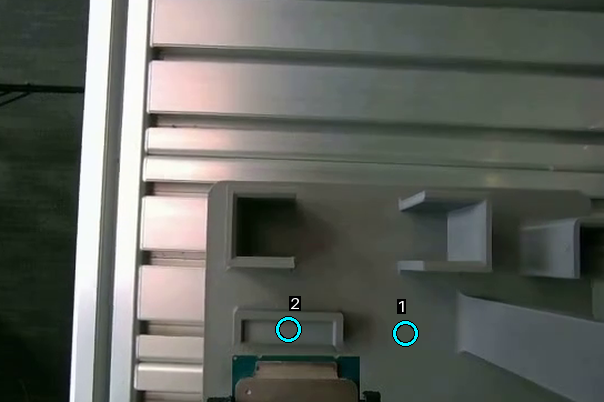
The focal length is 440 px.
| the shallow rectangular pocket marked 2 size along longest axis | 2.3 inches |
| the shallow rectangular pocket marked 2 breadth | 0.8 inches |
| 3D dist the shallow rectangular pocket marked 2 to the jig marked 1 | 2.6 inches |
